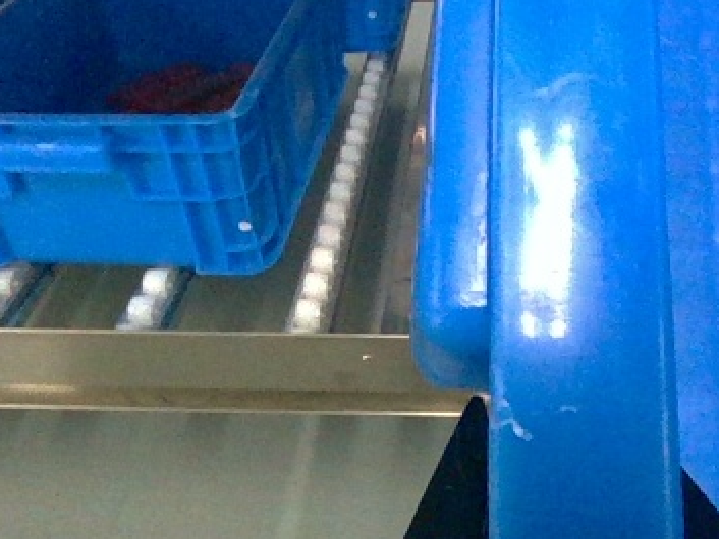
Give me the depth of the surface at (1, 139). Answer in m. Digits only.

0.701

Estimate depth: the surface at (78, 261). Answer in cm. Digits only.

79.5

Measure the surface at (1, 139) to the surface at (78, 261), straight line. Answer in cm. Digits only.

13.9

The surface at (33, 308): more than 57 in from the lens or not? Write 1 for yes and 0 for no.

0

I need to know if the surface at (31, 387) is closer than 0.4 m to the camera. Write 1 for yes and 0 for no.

0

